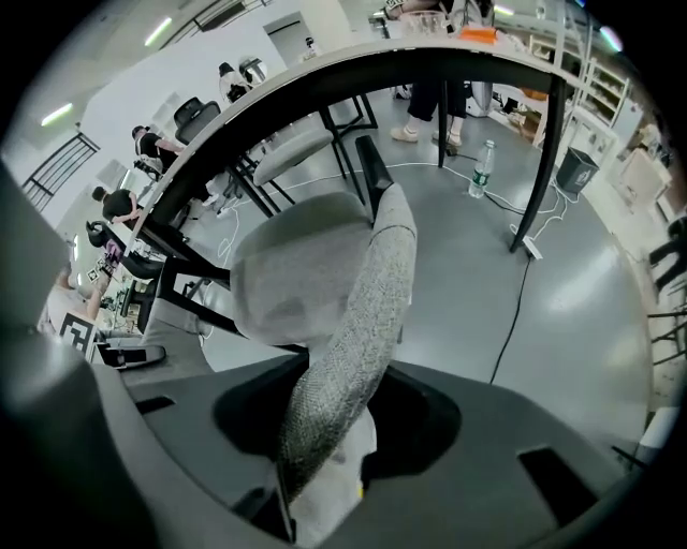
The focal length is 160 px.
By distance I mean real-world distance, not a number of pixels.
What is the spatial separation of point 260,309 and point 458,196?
1.084 m

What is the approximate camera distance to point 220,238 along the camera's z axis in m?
1.434

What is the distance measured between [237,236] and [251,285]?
4.047 feet

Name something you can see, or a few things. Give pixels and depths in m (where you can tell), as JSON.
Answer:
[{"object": "bin", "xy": [575, 168]}, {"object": "water bottle", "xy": [485, 166]}, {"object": "power strip", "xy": [530, 248]}, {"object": "seat", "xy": [289, 267], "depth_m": 0.357}]

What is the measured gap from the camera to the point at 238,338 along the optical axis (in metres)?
0.911

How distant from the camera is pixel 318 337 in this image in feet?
0.989

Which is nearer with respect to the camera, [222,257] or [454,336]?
[454,336]

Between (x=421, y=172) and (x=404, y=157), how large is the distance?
0.761ft

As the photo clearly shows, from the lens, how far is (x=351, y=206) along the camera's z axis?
0.364 meters

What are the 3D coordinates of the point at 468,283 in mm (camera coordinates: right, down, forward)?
(558, 26, 597)

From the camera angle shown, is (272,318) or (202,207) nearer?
(272,318)

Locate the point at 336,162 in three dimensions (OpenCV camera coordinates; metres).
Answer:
(-0.029, -0.978, 1.204)

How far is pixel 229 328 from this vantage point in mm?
372

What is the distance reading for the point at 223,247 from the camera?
4.416 feet

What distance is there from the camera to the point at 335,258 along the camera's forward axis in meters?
0.325

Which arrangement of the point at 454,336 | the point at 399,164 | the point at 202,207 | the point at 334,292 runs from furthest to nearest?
the point at 202,207, the point at 399,164, the point at 454,336, the point at 334,292

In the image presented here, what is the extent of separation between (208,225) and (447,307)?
8.270 feet

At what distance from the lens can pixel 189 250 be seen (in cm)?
35.0
